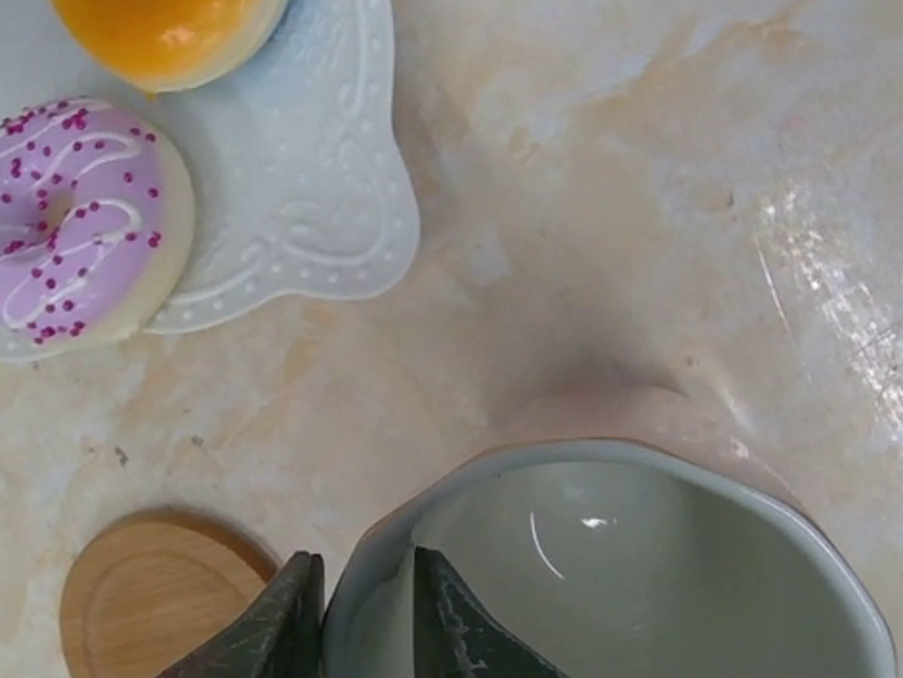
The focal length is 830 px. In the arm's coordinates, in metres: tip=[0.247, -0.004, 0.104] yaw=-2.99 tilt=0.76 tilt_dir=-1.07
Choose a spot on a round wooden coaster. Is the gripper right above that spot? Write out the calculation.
Round wooden coaster: pixel (168, 577)
Where the gripper would land: (370, 564)
Offset right in the image ≈ -0.100 m
Offset up in the image ≈ -0.038 m
Image right, in the arm's axes = (cos(yaw), sin(yaw)) = (cos(-2.99), sin(-2.99)) = (-0.989, -0.151)
Image up, in the arm's axes = (-sin(yaw), cos(yaw)) = (0.151, -0.989)
Move = offset right × image right + offset up × image up = -0.100 × (-0.989, -0.151) + (-0.038) × (0.151, -0.989) = (0.093, 0.053) m
New position = tip + move = (0.247, -0.004) + (0.093, 0.053) = (0.340, 0.049) m
Length of the move = √(0.093² + 0.053²) = 0.107 m
Lined up (within 0.02 m)? 0.107 ≥ 0.02, so no
